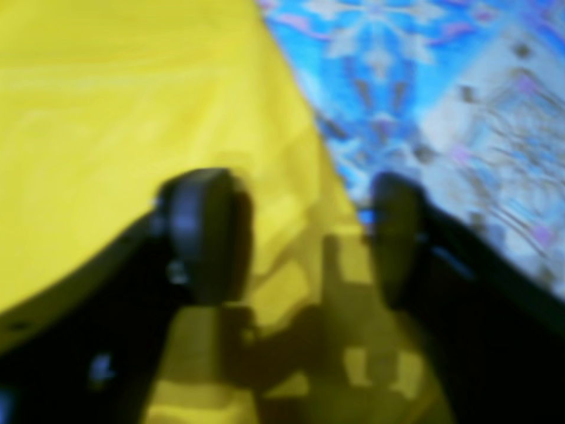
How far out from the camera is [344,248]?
11.9 centimetres

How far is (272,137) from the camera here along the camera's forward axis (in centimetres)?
12.4

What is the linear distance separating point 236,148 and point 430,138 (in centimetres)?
7.7

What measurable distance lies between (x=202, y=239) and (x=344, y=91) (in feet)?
0.284

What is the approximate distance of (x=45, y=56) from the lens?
0.123m

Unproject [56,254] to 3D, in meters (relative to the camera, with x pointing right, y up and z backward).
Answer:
(-0.076, -0.014, -0.112)

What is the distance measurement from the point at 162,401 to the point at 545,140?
0.584 ft

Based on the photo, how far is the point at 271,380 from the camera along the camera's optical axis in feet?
0.362

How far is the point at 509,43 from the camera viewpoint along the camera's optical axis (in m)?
0.135

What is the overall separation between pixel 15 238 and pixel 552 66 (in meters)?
0.222

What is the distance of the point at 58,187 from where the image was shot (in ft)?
0.379

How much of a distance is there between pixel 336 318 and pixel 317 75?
0.312 feet

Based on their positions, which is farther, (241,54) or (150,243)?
(241,54)

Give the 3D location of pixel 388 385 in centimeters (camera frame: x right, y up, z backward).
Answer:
(3.8, -6.2, -11.2)

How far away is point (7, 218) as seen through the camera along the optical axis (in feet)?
0.371

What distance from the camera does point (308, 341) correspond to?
11.3 centimetres

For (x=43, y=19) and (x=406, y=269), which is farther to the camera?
(x=43, y=19)

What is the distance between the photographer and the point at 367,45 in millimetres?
132

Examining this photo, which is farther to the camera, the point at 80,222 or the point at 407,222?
the point at 80,222

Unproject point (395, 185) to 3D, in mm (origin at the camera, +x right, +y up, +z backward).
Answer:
(33, 8, -93)
